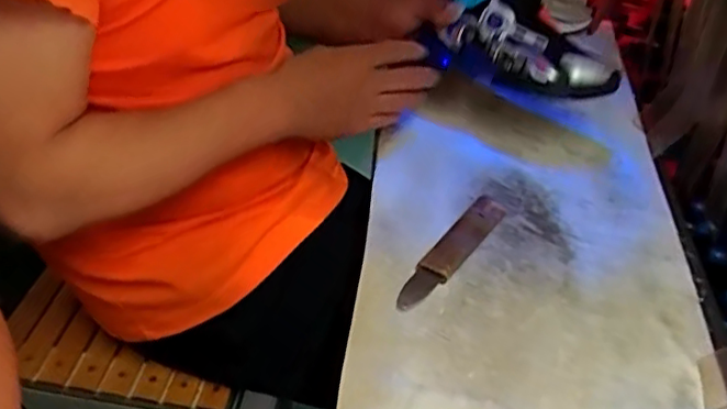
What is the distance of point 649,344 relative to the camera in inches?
21.46

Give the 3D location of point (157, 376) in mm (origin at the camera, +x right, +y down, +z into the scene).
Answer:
(-230, 192, 780)

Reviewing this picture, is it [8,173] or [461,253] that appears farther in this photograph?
[461,253]

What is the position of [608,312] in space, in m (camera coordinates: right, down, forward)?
(0.200, 0.088, 0.570)

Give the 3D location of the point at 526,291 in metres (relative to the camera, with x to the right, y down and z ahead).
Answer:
(0.134, 0.072, 0.574)

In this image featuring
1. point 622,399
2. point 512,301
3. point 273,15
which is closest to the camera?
point 622,399

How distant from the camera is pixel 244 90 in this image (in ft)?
2.12

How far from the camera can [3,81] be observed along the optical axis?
0.51m

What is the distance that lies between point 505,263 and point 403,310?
11.3 cm

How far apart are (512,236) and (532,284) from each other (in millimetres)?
68

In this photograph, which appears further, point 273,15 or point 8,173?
point 273,15

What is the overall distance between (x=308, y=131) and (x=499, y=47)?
0.21 m

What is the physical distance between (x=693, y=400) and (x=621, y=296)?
107 mm

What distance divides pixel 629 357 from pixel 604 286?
8.0 centimetres

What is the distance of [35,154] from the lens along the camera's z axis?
522 millimetres

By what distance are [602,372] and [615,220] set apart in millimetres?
190

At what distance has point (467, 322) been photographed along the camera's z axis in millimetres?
545

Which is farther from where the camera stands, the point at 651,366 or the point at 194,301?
the point at 194,301

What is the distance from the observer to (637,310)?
574mm

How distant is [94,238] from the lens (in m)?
0.70

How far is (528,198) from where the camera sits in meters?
0.68

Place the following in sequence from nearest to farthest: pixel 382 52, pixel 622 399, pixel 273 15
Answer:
pixel 622 399
pixel 382 52
pixel 273 15

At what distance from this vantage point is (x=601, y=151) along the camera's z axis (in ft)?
2.44
